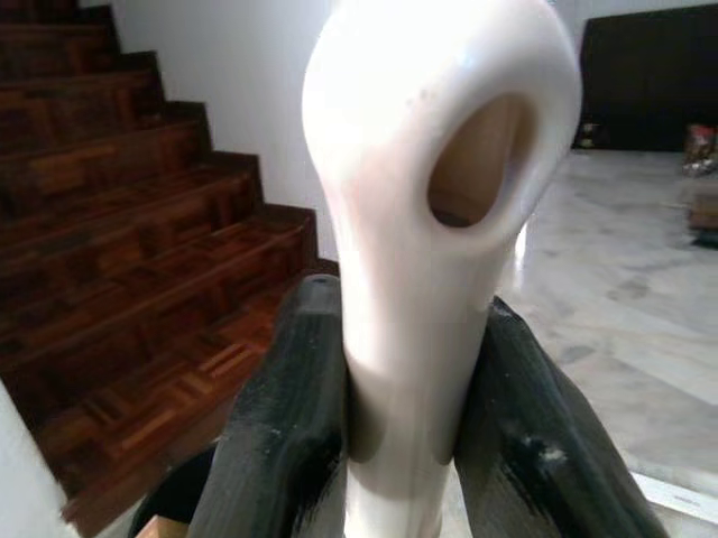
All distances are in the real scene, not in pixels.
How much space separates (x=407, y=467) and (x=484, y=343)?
2.6 cm

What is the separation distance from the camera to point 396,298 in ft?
0.192

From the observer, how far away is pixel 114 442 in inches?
34.72

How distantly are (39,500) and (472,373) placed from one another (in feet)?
3.163

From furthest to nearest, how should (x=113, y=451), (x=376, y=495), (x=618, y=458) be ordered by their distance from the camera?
(x=113, y=451), (x=376, y=495), (x=618, y=458)

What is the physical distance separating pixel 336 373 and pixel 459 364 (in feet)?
0.057

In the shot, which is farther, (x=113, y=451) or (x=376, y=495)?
(x=113, y=451)

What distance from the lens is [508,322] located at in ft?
0.244

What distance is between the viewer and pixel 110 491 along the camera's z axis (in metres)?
0.832

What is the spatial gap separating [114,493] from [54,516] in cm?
9.1

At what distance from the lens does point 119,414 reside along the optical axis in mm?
938

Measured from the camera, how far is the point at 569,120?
63mm

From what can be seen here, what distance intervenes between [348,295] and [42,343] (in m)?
1.076

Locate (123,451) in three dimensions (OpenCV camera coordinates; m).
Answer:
(-0.450, 0.354, 0.866)

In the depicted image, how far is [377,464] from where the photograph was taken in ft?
0.243

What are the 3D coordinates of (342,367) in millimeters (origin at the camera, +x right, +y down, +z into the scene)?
(-3, 14, 65)

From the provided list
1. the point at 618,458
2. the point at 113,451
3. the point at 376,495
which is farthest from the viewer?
the point at 113,451

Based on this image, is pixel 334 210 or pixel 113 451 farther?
pixel 113 451

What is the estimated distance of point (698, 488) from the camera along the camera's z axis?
2.882 ft

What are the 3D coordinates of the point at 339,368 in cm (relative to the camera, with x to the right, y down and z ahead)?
(-0.3, 1.4, 6.4)

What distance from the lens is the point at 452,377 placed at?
6.6 cm
